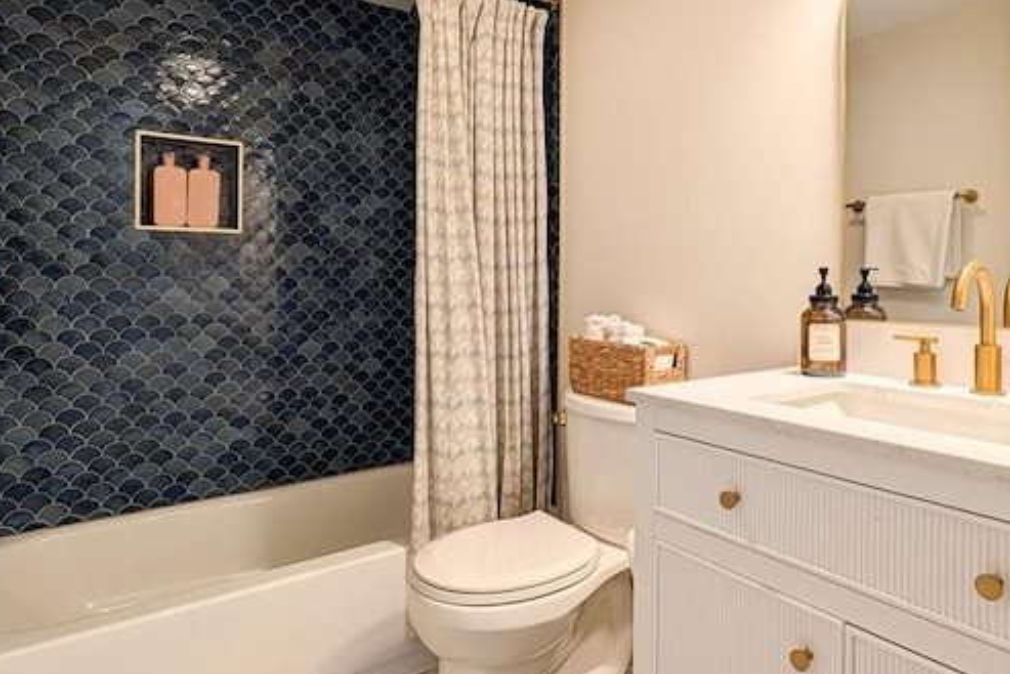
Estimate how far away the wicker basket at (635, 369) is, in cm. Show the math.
Edges: (568, 367), (687, 375)
True size ≈ 33.5 cm
Apparent size = √((687 − 568)² + (375 − 367)²) = 119 px
Focal length ≈ 670 px
Distance = focal length × true size ÷ apparent size = 670 × 33.5 ÷ 119 = 188.6 cm
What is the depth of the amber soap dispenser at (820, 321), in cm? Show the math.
Edges: (822, 266), (822, 376)
True size ≈ 23.3 cm
Apparent size = 376 − 266 = 110 px
Distance = focal length × true size ÷ apparent size = 670 × 23.3 ÷ 110 = 141.9 cm
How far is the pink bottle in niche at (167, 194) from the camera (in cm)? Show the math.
Edges: (169, 151), (169, 228)
True size ≈ 26.4 cm
Apparent size = 228 − 151 = 77 px
Distance = focal length × true size ÷ apparent size = 670 × 26.4 ÷ 77 = 229.7 cm
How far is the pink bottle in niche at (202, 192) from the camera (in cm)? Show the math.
Edges: (204, 154), (204, 229)
True size ≈ 26.5 cm
Apparent size = 229 − 154 = 75 px
Distance = focal length × true size ÷ apparent size = 670 × 26.5 ÷ 75 = 236.7 cm
